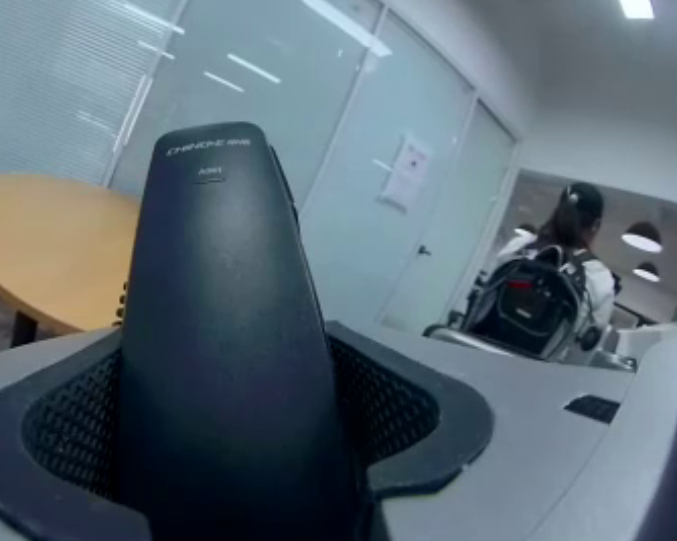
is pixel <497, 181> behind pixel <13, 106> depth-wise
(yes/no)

yes

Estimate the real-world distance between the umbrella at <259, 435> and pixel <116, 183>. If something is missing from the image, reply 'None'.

None

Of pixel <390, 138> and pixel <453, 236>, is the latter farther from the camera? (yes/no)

yes

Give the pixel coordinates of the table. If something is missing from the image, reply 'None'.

<43, 240>

